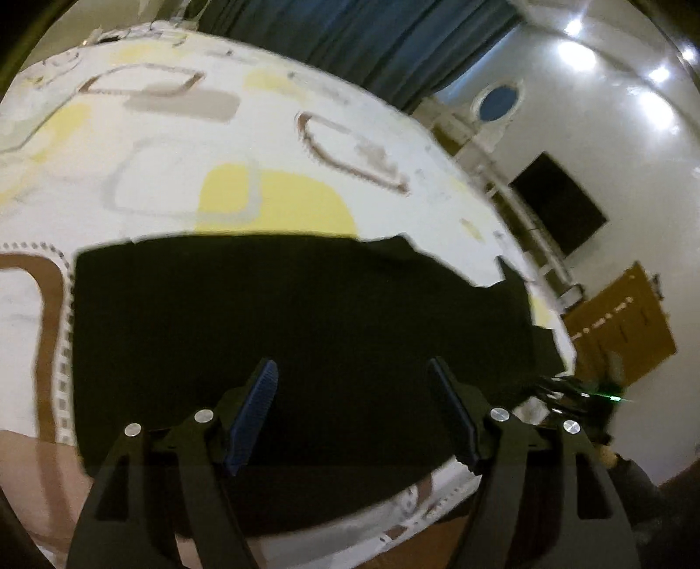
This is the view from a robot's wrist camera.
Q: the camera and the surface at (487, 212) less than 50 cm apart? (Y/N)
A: N
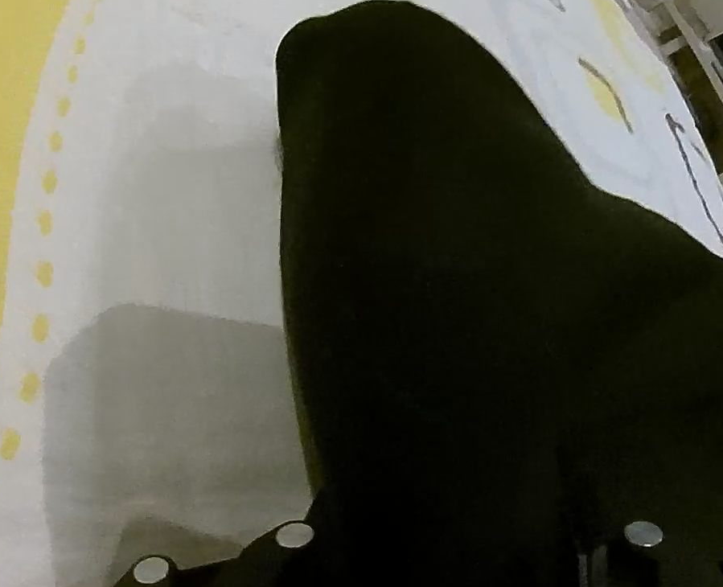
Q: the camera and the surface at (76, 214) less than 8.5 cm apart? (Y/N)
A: N
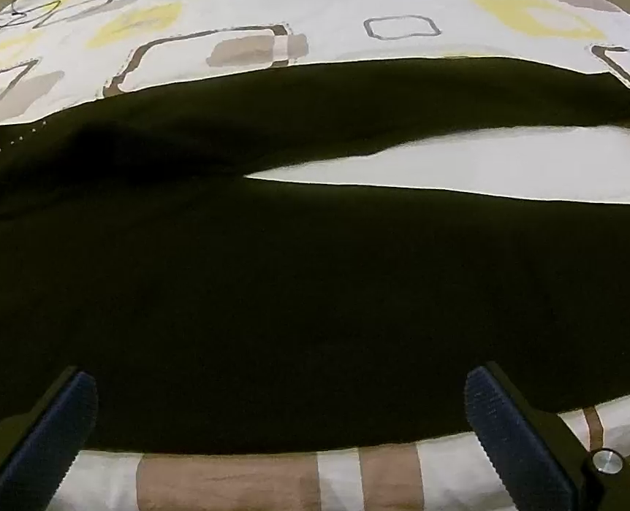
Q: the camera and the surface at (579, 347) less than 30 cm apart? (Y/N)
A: Y
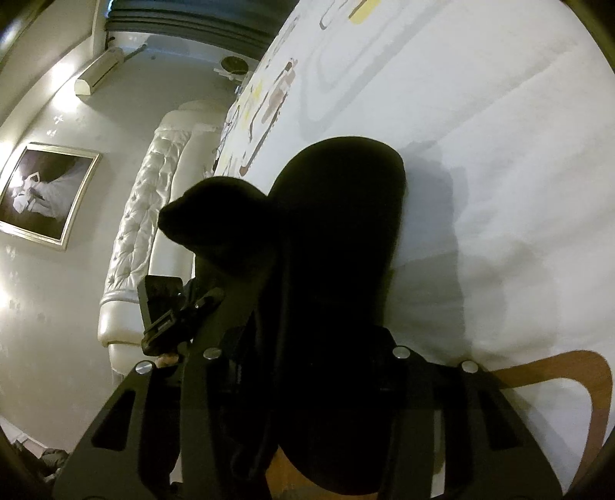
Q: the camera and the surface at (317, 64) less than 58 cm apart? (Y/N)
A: Y
